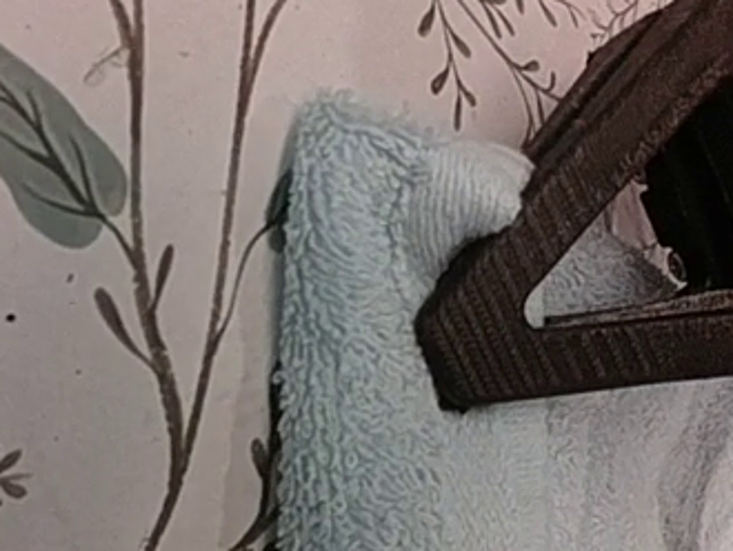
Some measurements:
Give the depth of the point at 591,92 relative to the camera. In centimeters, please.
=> 12.9 cm.
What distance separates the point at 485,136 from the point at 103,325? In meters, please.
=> 0.095 m.
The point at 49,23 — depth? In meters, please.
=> 0.085 m.
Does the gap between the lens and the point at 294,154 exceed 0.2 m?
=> No.
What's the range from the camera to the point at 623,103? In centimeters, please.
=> 10.2 cm.
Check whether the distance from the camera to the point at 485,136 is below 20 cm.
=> Yes.
